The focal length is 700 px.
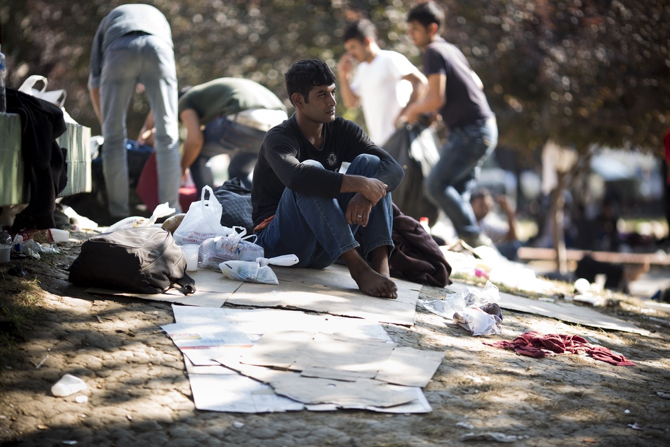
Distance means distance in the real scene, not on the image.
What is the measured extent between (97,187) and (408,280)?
3.17 meters

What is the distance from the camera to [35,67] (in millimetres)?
12219

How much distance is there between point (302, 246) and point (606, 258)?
8602 mm

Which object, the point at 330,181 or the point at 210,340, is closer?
the point at 210,340

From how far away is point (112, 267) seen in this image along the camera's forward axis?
375 centimetres

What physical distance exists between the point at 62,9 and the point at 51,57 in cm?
101

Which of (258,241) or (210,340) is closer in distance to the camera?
(210,340)

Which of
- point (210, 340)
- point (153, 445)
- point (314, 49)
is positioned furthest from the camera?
point (314, 49)

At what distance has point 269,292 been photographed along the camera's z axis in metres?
4.12

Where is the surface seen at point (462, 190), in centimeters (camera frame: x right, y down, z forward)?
(132, -34, 728)

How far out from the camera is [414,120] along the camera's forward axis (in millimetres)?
7195

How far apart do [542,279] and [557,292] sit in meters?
0.57

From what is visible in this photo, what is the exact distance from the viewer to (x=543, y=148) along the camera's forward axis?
1409 cm

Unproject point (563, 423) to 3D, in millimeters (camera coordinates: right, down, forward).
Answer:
(923, 805, 2842)

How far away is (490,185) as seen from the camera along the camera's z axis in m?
30.4

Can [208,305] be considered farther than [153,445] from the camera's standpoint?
Yes

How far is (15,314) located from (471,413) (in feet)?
6.97

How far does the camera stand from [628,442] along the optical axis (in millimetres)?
2711

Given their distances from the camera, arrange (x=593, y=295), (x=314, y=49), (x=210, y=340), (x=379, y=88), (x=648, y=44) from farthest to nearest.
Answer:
(x=314, y=49)
(x=648, y=44)
(x=379, y=88)
(x=593, y=295)
(x=210, y=340)

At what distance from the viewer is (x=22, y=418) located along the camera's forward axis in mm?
2596

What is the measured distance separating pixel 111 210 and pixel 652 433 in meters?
4.87

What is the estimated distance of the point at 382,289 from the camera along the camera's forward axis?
4234 mm

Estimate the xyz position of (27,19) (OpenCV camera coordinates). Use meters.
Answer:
(-5.36, -3.55, 12.28)
